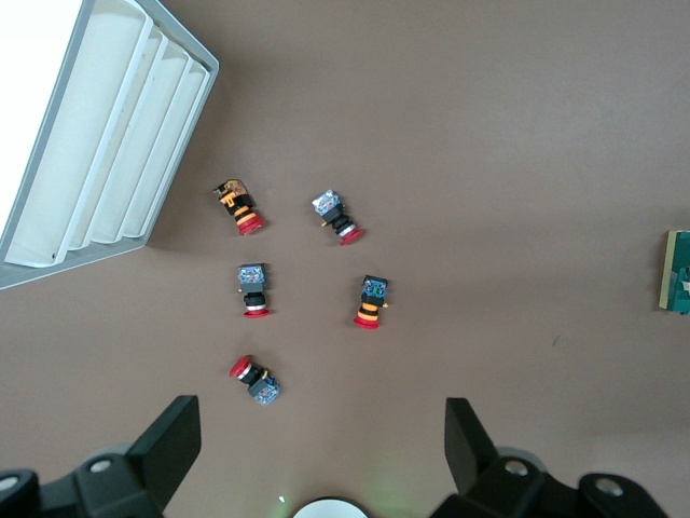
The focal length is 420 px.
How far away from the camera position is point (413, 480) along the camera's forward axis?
27.49 inches

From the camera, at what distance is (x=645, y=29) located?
579 mm

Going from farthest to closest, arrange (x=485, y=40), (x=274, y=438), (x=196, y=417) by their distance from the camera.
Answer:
(x=274, y=438) → (x=485, y=40) → (x=196, y=417)

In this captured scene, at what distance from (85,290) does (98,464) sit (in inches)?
24.65

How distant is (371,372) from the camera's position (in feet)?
2.175

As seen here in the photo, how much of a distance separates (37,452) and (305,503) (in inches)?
17.65

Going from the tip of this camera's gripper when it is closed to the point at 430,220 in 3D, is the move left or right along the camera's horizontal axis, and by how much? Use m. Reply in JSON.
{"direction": "right", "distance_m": 0.132}

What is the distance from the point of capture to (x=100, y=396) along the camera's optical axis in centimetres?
66.4

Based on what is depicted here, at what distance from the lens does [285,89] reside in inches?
23.03

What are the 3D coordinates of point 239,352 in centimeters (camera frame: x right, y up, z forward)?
(-17.0, -13.9, 65.4)

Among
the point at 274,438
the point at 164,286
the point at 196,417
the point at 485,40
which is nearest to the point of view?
the point at 196,417

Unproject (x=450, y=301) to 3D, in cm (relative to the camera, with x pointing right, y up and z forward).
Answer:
(15.7, -5.8, 64.4)

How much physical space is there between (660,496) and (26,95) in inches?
40.31

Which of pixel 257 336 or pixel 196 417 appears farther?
pixel 257 336

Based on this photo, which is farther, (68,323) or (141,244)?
(68,323)

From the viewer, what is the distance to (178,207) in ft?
2.010

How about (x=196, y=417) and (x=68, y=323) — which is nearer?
(x=196, y=417)

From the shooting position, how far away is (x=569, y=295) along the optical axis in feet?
2.115

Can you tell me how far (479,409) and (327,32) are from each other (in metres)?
0.614

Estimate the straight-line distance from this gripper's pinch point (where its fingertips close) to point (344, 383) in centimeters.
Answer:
51.8

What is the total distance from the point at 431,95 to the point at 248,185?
0.957 feet

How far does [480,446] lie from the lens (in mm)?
117

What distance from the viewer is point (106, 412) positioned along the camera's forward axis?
669 millimetres

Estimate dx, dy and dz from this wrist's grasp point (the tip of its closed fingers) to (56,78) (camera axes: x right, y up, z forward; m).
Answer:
(-0.220, 0.208, 0.162)

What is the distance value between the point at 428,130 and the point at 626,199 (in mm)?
317

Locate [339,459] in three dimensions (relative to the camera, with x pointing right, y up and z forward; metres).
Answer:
(-0.015, -0.324, 0.689)

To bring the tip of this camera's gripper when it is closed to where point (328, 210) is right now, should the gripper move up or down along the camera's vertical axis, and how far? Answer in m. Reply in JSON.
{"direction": "up", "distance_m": 0.136}
